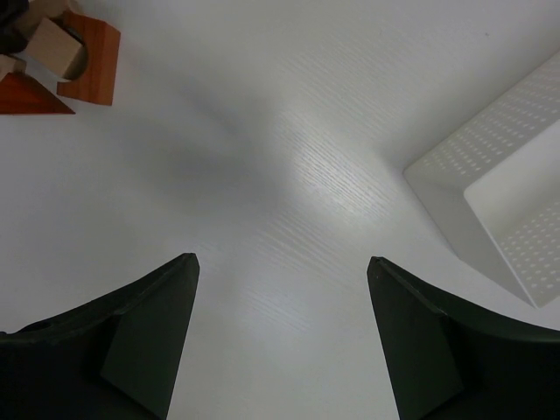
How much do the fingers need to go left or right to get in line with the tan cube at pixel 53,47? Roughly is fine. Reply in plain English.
Roughly 0.17 m to the left.
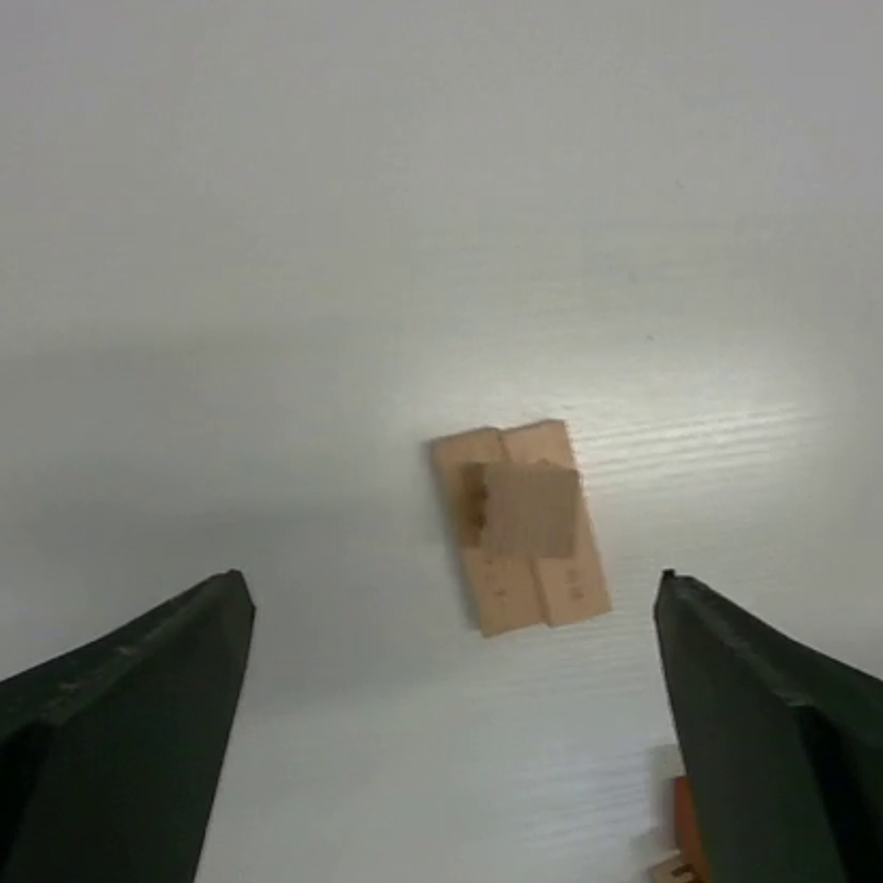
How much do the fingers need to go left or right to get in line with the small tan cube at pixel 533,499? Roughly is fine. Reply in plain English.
Roughly 0.02 m to the right.
